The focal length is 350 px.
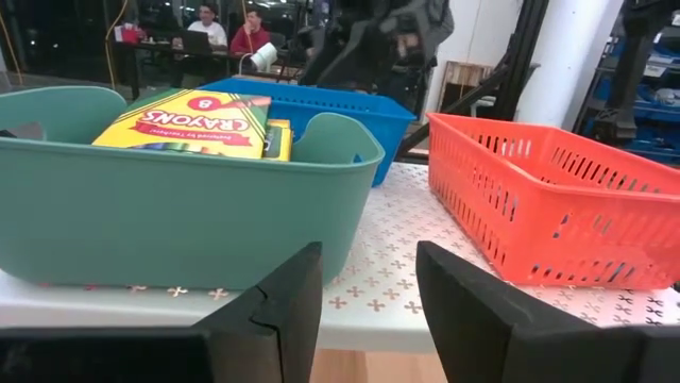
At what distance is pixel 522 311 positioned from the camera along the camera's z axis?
2.48 inches

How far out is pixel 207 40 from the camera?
4.52 m

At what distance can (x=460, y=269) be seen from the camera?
0.08m

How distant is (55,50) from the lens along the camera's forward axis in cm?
450.2

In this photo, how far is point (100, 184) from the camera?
0.12 metres

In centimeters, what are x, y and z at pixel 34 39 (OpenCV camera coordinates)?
(-399.3, -201.2, 442.7)

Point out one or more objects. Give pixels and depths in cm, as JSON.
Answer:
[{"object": "green bin", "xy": [160, 202], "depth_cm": 13.1}]

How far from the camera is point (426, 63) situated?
36.6cm

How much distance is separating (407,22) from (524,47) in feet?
1.47

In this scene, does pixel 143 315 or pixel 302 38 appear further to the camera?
pixel 302 38

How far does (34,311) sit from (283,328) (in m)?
0.13

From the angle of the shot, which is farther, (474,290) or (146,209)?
(146,209)

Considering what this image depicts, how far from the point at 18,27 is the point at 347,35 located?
6.04m

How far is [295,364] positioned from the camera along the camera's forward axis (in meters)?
0.07

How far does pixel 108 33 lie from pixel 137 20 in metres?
0.45

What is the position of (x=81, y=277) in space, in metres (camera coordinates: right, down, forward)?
(-0.107, 0.034, 0.140)

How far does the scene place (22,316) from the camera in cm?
12.8

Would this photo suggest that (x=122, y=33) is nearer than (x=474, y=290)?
No
